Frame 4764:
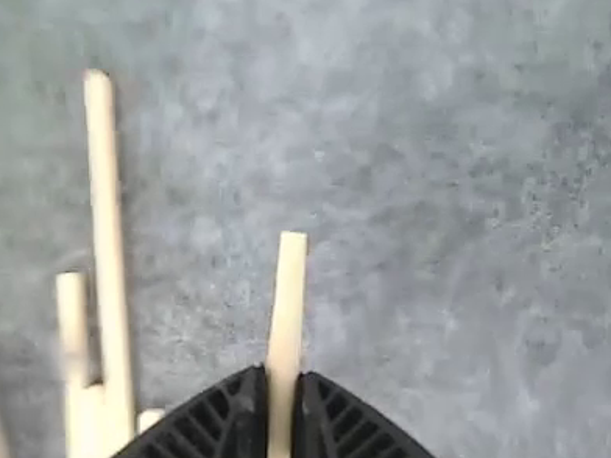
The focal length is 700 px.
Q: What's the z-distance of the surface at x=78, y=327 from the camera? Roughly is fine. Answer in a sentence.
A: The depth is 18 centimetres.
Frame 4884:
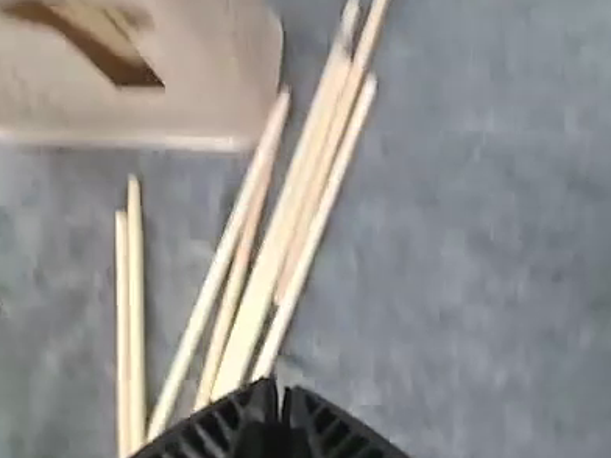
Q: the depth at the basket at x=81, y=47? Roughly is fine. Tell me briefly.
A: 25 centimetres or so.
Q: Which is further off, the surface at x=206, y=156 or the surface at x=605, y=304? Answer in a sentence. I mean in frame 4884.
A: The surface at x=206, y=156 is farther.
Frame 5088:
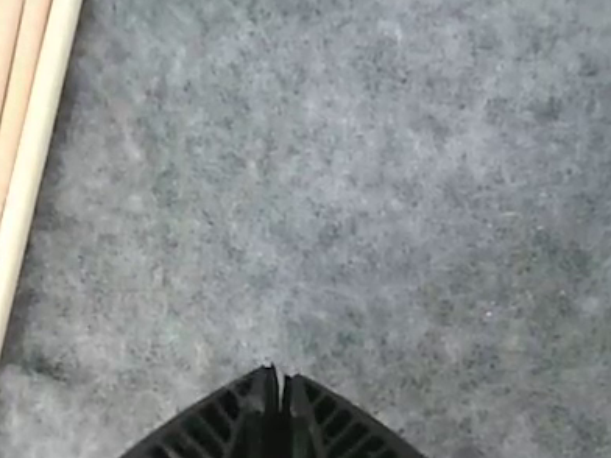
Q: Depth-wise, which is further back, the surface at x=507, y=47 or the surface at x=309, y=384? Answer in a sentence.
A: I think the surface at x=507, y=47.
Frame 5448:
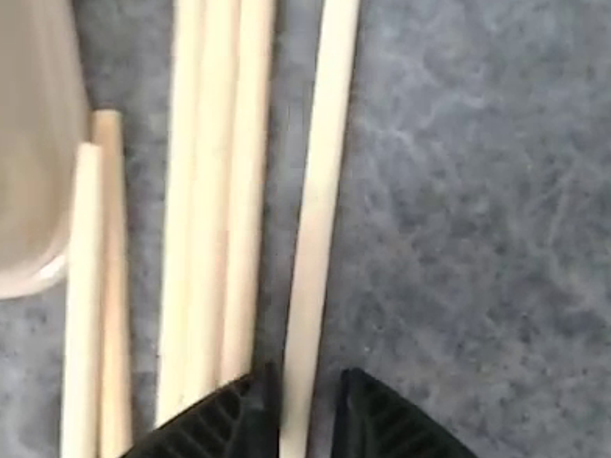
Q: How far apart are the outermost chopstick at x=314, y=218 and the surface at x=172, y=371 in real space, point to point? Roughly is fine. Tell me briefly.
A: Somewhere around 4 centimetres.
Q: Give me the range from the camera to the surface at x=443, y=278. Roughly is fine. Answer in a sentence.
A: The surface at x=443, y=278 sits about 12 centimetres away.
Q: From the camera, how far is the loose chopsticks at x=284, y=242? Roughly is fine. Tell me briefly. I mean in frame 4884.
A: Roughly 31 centimetres from the viewpoint.
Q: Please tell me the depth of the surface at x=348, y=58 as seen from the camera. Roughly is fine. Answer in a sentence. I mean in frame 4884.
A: The depth is 33 centimetres.
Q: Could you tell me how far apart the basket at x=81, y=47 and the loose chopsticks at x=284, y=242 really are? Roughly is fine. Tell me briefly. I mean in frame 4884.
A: Just about 11 centimetres.
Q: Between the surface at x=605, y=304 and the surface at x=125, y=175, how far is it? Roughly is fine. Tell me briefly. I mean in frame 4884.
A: Roughly 22 centimetres.
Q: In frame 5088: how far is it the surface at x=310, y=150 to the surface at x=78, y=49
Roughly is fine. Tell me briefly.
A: 6 centimetres or so.
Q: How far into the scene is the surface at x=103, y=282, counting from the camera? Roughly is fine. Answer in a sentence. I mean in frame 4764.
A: It's about 18 centimetres away.
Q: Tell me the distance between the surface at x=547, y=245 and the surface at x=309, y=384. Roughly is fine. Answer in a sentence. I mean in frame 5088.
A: My estimate is 6 centimetres.
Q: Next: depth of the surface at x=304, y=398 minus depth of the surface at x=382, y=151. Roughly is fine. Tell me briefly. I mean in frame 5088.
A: -3 centimetres, approximately.
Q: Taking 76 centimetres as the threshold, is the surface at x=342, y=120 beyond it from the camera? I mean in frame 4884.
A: No.
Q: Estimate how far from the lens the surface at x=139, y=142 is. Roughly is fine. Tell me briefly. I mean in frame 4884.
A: Maybe 34 centimetres.
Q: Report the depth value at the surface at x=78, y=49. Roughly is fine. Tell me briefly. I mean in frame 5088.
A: Looks like 16 centimetres.
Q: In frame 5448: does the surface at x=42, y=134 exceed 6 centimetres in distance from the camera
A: Yes.
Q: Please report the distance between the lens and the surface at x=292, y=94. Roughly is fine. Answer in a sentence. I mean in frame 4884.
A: The camera is 33 centimetres from the surface at x=292, y=94.
